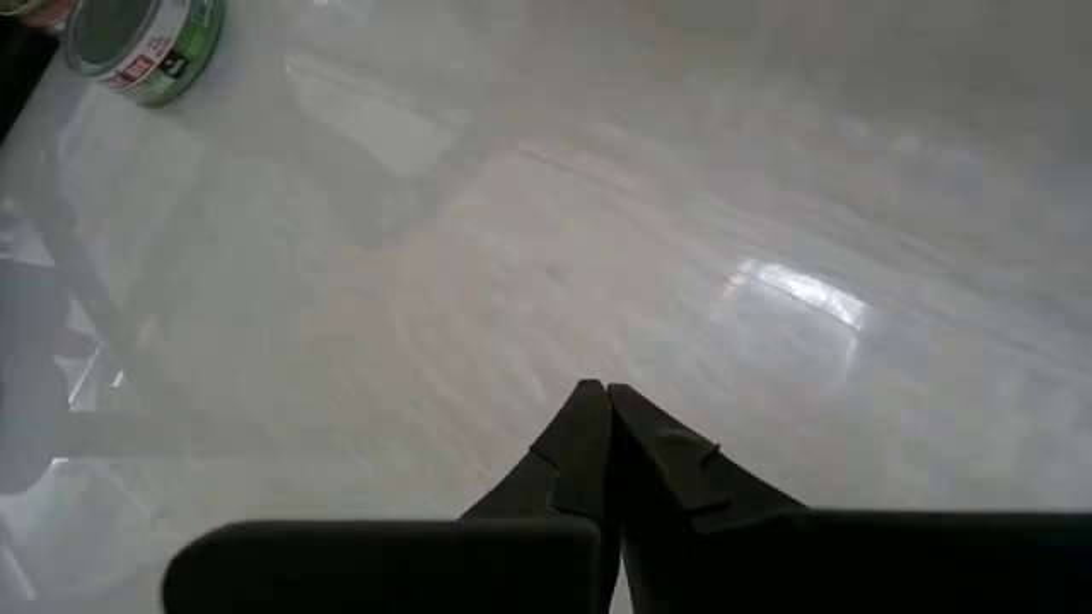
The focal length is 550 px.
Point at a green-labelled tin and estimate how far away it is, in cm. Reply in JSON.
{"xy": [139, 41], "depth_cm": 28.4}
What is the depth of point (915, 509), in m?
0.132
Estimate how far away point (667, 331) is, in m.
0.167
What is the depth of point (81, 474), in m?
0.269
